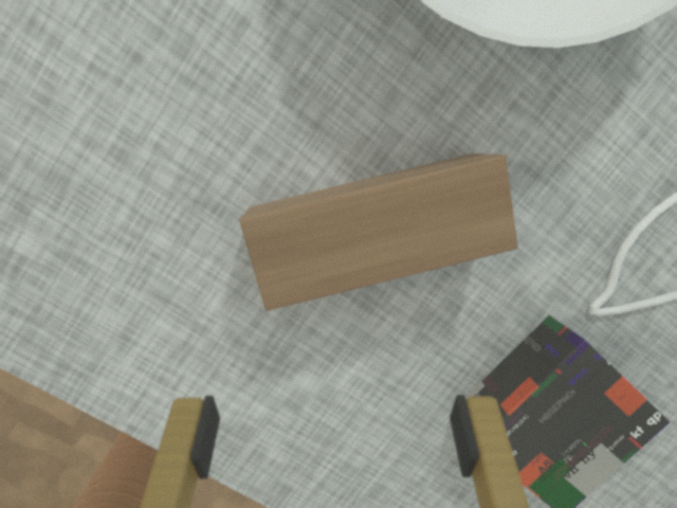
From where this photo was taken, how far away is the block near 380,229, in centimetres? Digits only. 18.6
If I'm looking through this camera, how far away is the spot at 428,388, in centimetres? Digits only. 25.2
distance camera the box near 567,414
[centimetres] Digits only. 22.3
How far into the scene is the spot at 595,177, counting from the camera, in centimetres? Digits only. 23.1
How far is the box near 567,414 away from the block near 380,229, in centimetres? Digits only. 13.8
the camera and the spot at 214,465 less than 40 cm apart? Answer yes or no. Yes.
